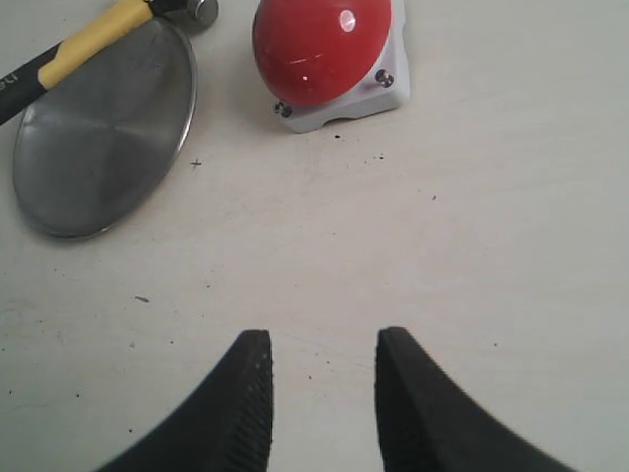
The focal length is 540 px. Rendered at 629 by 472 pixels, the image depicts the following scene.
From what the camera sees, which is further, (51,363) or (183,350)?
(51,363)

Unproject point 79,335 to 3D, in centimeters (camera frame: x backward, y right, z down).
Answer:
(-42.1, -17.9, 7.6)

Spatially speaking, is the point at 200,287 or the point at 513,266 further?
the point at 200,287

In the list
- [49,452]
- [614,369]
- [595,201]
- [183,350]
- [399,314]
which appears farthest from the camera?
[49,452]

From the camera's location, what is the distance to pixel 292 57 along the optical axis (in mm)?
302

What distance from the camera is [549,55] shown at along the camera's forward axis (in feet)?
0.993

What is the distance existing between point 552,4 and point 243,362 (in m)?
0.302

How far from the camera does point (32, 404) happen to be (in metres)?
0.425

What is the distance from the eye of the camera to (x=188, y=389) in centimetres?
36.0

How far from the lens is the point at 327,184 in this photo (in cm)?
35.0

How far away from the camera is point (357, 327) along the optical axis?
31.5cm

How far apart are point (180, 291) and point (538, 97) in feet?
0.860

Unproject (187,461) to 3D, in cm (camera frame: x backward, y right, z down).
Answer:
(-7.0, -1.6, 2.9)

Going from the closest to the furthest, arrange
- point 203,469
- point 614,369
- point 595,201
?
point 203,469 → point 614,369 → point 595,201

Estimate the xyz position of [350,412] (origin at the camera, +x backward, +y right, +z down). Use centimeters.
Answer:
(-30.4, 2.0, 9.8)

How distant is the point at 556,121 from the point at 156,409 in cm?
30.5

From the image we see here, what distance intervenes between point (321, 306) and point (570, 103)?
0.180 metres

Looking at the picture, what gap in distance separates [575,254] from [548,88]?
95mm

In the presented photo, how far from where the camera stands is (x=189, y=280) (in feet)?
1.260

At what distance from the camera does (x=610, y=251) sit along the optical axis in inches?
10.36

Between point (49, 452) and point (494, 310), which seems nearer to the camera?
point (494, 310)

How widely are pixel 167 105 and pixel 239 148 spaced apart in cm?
8.6

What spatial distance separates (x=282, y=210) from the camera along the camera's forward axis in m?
0.362
